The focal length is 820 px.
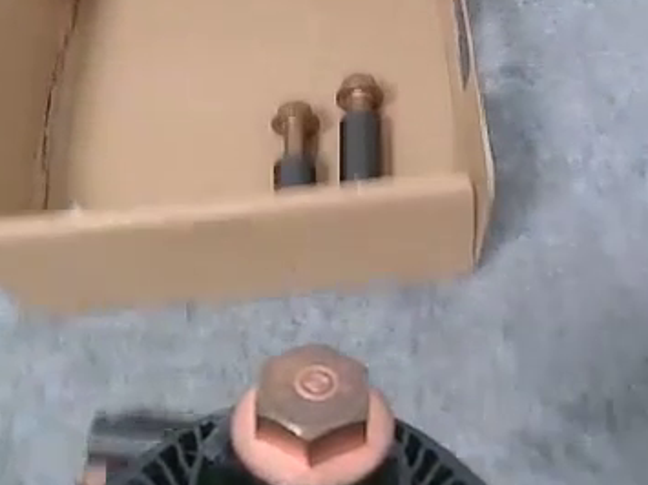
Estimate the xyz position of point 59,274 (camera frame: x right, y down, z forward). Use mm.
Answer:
(-99, 12, 313)

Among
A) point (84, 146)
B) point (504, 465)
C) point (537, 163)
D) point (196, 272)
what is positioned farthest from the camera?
point (84, 146)

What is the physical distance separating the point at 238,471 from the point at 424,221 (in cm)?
18.2

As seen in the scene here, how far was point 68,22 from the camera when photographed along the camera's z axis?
16.83 inches

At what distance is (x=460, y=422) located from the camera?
0.301 metres

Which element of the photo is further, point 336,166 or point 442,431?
point 336,166

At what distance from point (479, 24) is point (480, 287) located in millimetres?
139

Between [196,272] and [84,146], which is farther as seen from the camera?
[84,146]

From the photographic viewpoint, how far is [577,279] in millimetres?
321

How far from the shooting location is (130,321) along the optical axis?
34.4 centimetres

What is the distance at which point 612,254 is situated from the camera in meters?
0.324

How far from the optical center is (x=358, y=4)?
1.351 feet

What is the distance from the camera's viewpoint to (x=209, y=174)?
1.226 feet

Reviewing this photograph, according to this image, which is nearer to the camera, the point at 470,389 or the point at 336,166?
the point at 470,389

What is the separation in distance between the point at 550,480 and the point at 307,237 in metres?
0.122

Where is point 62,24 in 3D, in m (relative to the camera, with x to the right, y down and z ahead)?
(-0.128, -0.107, 0.421)

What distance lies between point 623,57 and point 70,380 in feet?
0.908

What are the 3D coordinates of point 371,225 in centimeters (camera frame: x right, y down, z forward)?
(1.7, -0.6, 28.6)

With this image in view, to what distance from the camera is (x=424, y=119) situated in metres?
0.370

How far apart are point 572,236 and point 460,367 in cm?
7.3

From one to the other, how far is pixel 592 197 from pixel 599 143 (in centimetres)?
2.8

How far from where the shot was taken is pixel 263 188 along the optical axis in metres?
0.366

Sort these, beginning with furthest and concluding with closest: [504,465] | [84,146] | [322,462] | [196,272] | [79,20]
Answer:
[79,20] → [84,146] → [196,272] → [504,465] → [322,462]
